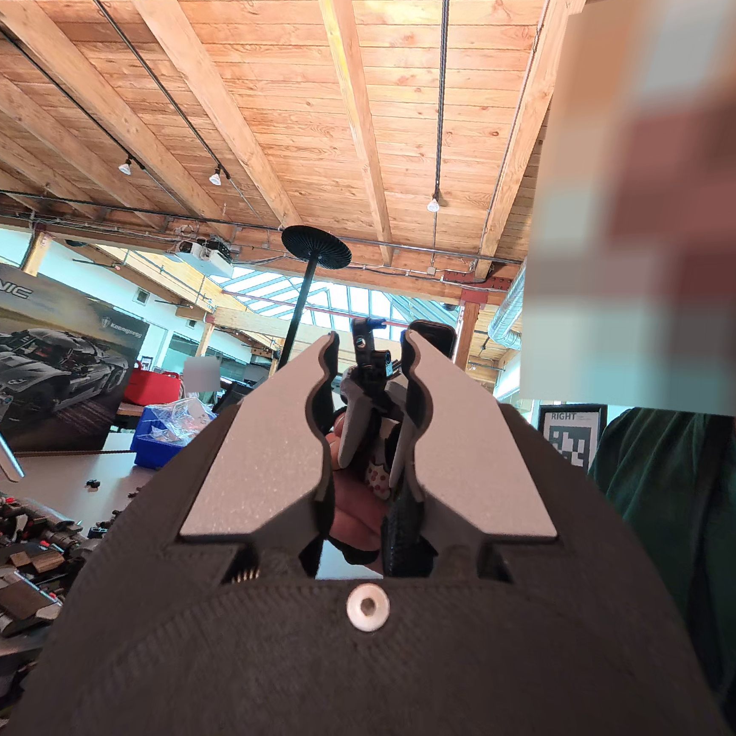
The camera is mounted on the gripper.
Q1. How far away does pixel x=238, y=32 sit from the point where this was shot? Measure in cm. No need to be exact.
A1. 245 centimeters

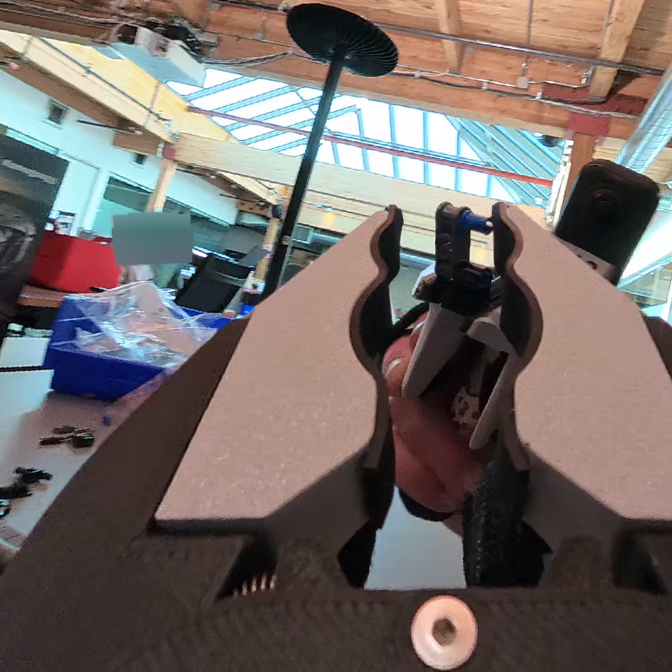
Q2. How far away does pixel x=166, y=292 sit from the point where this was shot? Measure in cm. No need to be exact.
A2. 327 centimeters

